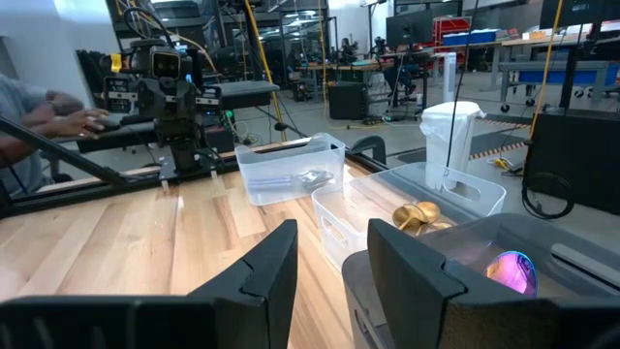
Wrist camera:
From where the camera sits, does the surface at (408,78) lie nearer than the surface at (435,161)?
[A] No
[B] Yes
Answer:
A
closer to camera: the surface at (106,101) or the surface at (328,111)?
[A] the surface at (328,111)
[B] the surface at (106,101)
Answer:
B
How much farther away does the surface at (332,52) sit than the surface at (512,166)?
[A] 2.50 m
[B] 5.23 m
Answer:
A
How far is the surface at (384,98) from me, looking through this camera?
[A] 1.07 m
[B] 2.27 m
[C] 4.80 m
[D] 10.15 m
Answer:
C
